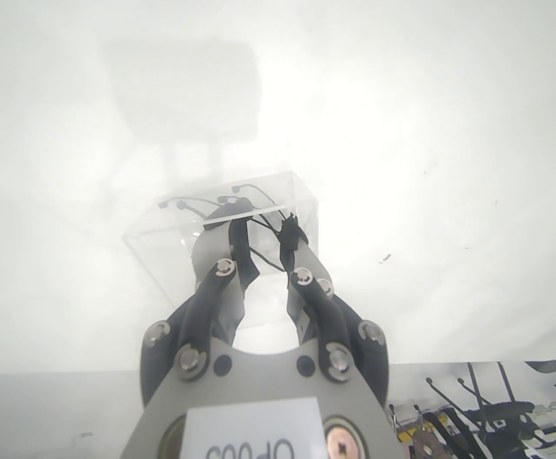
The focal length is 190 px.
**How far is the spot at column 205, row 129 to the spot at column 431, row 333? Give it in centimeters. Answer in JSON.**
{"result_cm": 36.6}

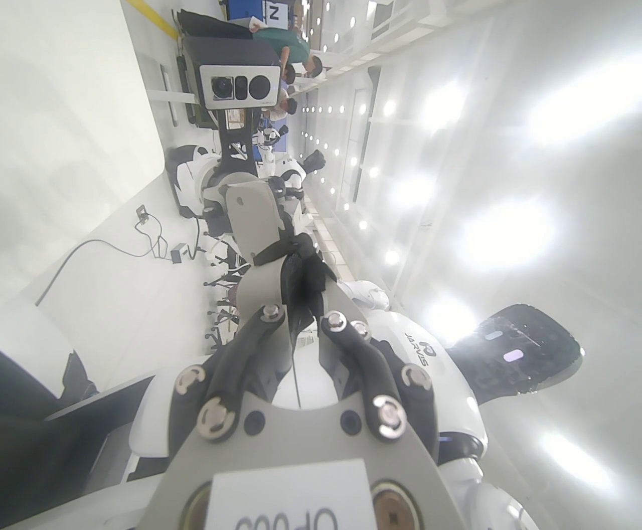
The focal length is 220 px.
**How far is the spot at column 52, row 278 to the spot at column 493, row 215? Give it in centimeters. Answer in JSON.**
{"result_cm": 474.6}

